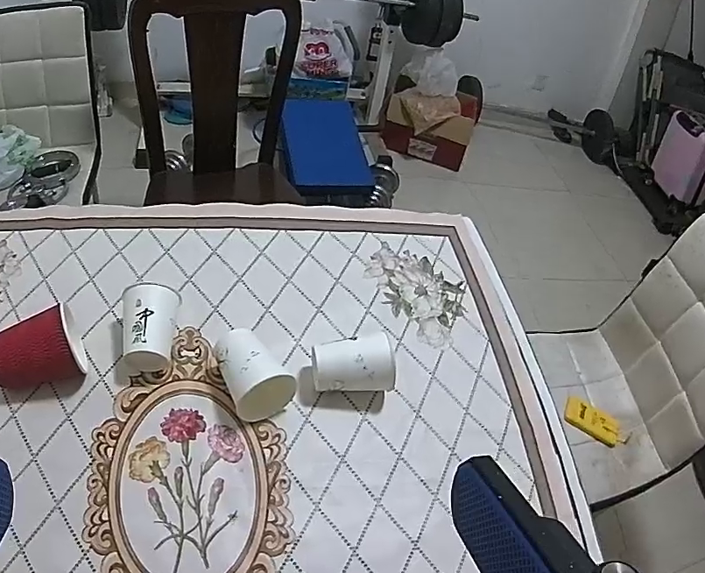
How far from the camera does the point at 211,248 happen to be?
74.4 cm

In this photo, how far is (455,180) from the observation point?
91.15 inches

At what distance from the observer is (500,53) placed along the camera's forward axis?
8.337ft

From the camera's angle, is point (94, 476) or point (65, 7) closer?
point (94, 476)

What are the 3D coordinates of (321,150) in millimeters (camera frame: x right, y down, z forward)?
(-96, -471, 1830)

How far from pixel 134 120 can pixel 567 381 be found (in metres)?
2.004

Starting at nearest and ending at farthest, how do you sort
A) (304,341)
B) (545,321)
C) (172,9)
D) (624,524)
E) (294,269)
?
(304,341) < (294,269) < (172,9) < (624,524) < (545,321)

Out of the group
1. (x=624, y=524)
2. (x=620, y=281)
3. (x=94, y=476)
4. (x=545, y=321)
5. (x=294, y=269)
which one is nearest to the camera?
(x=94, y=476)

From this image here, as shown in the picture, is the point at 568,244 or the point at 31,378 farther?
the point at 568,244

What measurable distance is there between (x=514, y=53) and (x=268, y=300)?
244.0 centimetres

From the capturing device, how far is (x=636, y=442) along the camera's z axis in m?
1.030

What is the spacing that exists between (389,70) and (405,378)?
1.903 meters

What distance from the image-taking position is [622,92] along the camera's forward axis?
277.4cm

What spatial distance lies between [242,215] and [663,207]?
2531 millimetres

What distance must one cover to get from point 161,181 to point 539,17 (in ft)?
7.034

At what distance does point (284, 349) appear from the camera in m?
0.655

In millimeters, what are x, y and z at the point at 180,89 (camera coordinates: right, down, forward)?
(-742, -900, 2234)

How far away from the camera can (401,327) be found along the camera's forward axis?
720mm

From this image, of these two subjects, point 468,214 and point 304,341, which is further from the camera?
point 468,214

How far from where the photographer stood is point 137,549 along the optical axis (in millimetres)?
449

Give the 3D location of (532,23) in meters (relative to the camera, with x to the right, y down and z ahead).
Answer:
(0.991, -1.326, 2.438)

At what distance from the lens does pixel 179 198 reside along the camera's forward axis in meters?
1.345

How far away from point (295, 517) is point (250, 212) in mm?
471
